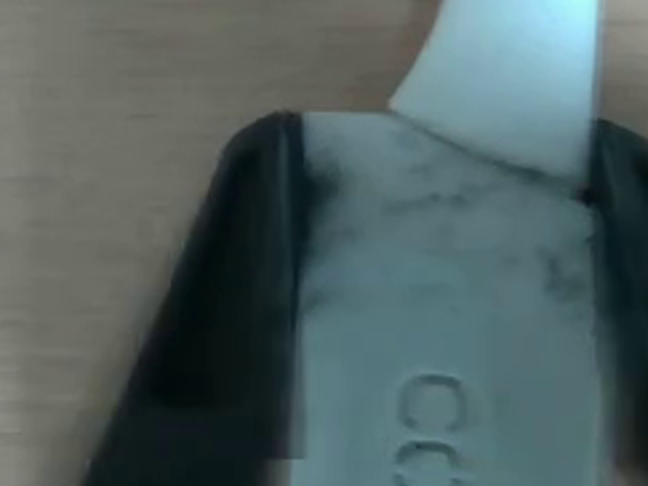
Measured from the camera, the farther of the blade at x=505, y=38 and the point at x=22, y=33 is the point at x=22, y=33.
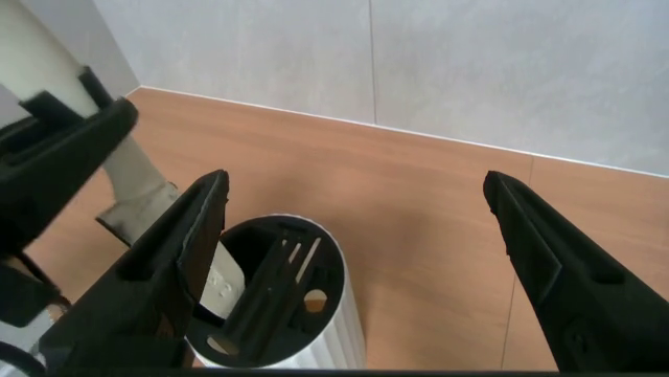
Measured from the camera, the farther of the point at x=450, y=173 and the holder at x=340, y=314 is the point at x=450, y=173.
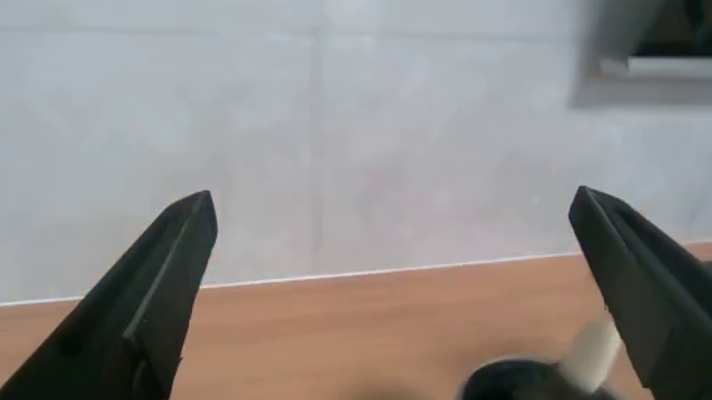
Measured from the camera, the farther of the point at x=386, y=394 and the point at x=536, y=90 is the point at x=536, y=90.
